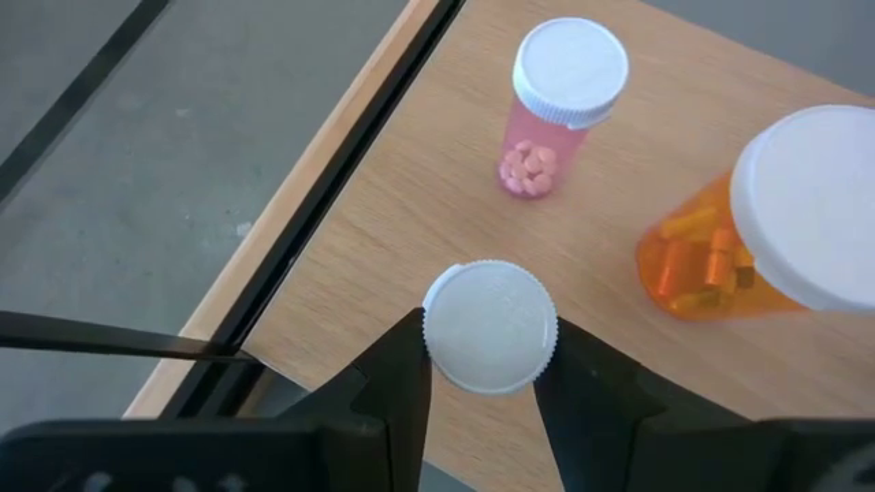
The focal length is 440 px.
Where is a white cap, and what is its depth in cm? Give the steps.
Location: (490, 325)
Edge pixels: (490, 260), (490, 394)
Apparent span = 394 - 260 = 134 px
True span: about 2.6 cm
Depth = focal length * true span / apparent span = 440 * 2.6 / 134 = 8.5 cm
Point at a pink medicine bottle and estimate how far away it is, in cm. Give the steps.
Location: (572, 60)
Edge pixels: (513, 87), (591, 127)
Apparent span = sqrt((591 - 513)^2 + (127 - 87)^2) = 88 px
True span: about 2.1 cm
Depth = focal length * true span / apparent span = 440 * 2.1 / 88 = 10.5 cm
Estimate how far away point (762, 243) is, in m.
0.09
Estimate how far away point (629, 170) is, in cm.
16.2
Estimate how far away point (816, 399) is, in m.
0.14
